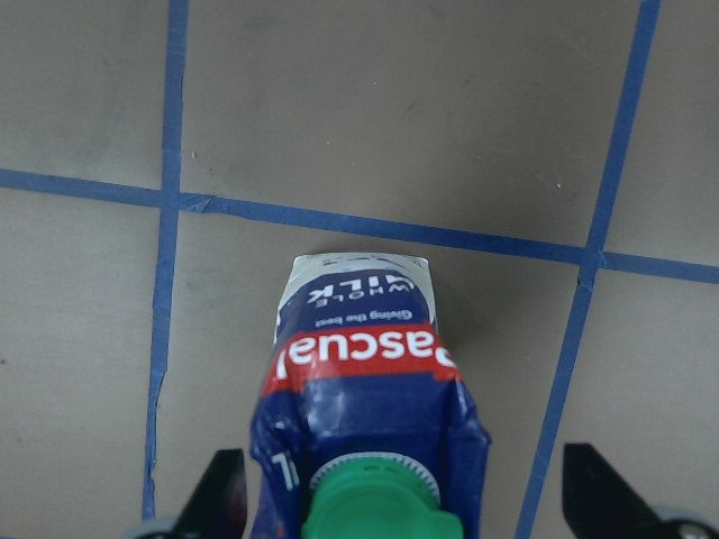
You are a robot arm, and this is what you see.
Report the depth value at pixel x=601, y=431. [cm] -> approximately 31.8 cm
So which is further, pixel x=524, y=459 or pixel x=371, y=413? -> pixel x=524, y=459
When you look at this picture and think about how far things are from the camera, which would you say is nearer, pixel x=273, y=230 or pixel x=419, y=328? -> pixel x=419, y=328
is the camera less than 60 cm away from pixel x=635, y=222 -> yes
How far off is pixel x=601, y=431 from pixel x=635, y=222 (cm)? -> approximately 12.9 cm
What is the distance between the camera and pixel x=272, y=322 (cm)? -> approximately 30.2 cm
What's the 3D distance pixel x=524, y=459 to pixel x=272, y=322 (cm)? -> approximately 17.7 cm
